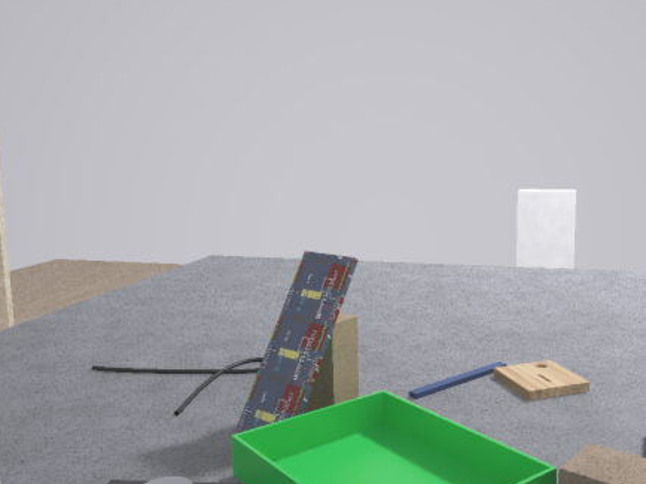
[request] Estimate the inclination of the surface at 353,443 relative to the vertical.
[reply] 89 deg
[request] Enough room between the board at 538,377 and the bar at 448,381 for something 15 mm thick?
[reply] Nope
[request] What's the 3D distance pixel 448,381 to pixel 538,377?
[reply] 118 mm
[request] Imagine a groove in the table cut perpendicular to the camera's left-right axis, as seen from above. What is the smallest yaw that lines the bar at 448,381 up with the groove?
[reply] 55 deg
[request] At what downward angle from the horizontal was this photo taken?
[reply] 9 deg
